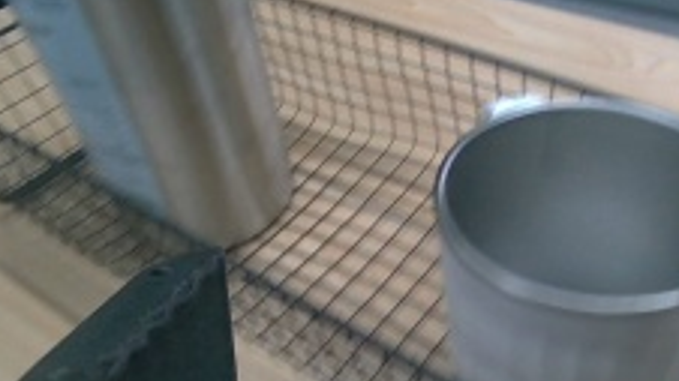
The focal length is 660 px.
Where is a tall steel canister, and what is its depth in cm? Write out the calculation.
Pixel: (154, 52)
Edges: (52, 76), (254, 29)
Apparent span = sqrt((254 - 52)^2 + (76 - 29)^2) = 207 px
Actual span ≈ 7.8 cm
Depth = focal length * actual span / apparent span = 660 * 7.8 / 207 = 24.9 cm
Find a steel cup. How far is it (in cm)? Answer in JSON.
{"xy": [590, 277], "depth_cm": 24.5}
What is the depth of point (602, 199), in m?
0.227
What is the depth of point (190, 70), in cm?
25.1
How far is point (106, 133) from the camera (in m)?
0.258
